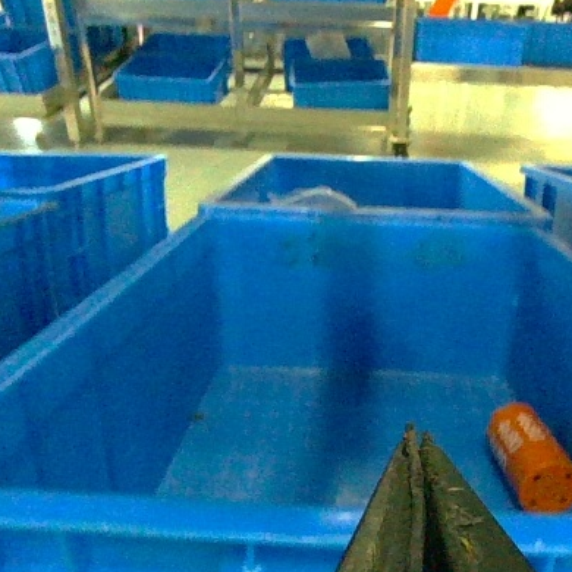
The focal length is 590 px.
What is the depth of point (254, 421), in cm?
51.2
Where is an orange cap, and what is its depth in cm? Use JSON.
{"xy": [533, 455], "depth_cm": 40.1}
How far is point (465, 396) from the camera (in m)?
0.566
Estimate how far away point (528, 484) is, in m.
0.395
